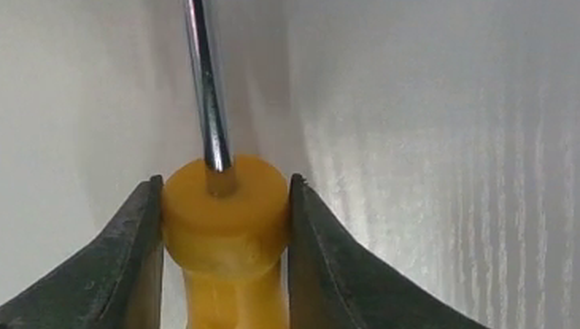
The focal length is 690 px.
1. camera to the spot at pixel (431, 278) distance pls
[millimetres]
188
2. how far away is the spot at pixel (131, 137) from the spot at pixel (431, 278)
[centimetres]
8.7
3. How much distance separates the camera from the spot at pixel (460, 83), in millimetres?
151
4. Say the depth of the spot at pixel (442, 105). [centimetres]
15.4
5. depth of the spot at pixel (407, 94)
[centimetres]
15.4
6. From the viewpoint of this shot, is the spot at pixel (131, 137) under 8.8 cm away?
no
